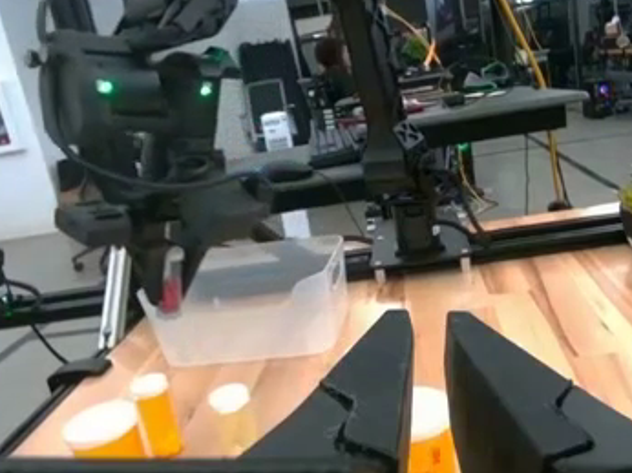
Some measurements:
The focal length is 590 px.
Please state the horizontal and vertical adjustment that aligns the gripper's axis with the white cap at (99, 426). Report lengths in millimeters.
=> Move the gripper 195 millimeters to the left and 200 millimeters down.
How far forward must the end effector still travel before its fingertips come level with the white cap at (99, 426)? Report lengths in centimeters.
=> Something like 22.0 centimeters.
